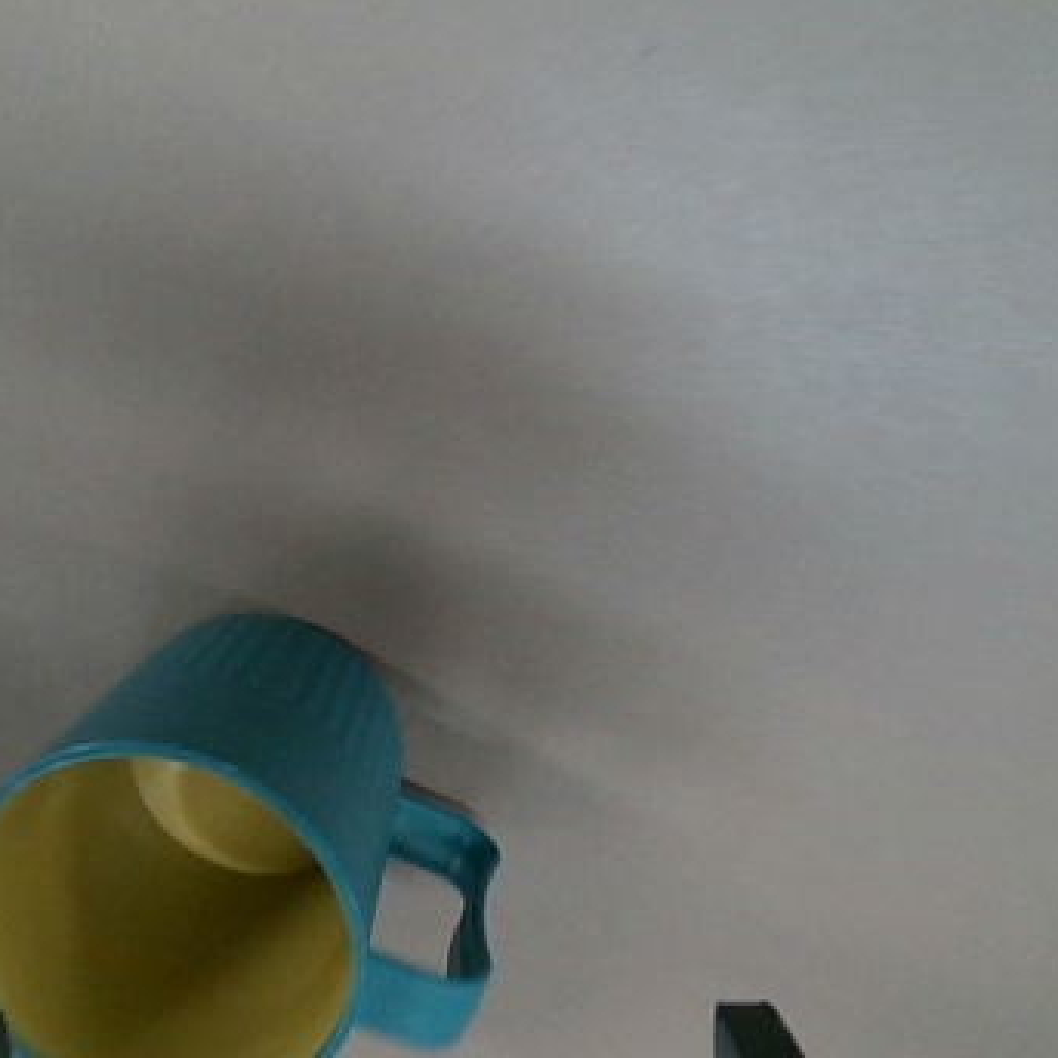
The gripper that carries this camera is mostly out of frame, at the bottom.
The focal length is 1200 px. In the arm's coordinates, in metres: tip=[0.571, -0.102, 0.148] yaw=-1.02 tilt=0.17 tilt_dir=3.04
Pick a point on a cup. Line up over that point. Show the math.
Cup: pixel (165, 889)
Going straight down, the gripper lands at: (454, 684)
Error right in the image ~ -0.070 m
Error up in the image ~ -0.045 m
Image right, in the arm's axes = (cos(yaw), sin(yaw)) = (cos(-1.02), sin(-1.02)) = (0.523, -0.852)
Image up, in the arm's axes = (-sin(yaw), cos(yaw)) = (0.852, 0.523)
Move = error right * image right + error up * image up = -0.070 * (0.523, -0.852) + (-0.045) * (0.852, 0.523) = (-0.075, 0.036) m
New position = tip + move = (0.571, -0.102) + (-0.075, 0.036) = (0.496, -0.066) m
Distance to move = sqrt((-0.075)**2 + 0.036**2) = 0.083 m
Lined up before moving (within 0.02 m)? 0.083 >= 0.02, so no
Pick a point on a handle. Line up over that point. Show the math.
Handle: pixel (445, 849)
Going straight down, the gripper lands at: (454, 684)
Error right in the image ~ -0.002 m
Error up in the image ~ -0.043 m
Image right, in the arm's axes = (cos(yaw), sin(yaw)) = (cos(-1.02), sin(-1.02)) = (0.523, -0.852)
Image up, in the arm's axes = (-sin(yaw), cos(yaw)) = (0.852, 0.523)
Move = error right * image right + error up * image up = -0.002 * (0.523, -0.852) + (-0.043) * (0.852, 0.523) = (-0.038, -0.021) m
New position = tip + move = (0.571, -0.102) + (-0.038, -0.021) = (0.533, -0.123) m
Distance to move = sqrt((-0.038)**2 + (-0.021)**2) = 0.043 m
Lined up before moving (within 0.02 m)? 0.043 >= 0.02, so no
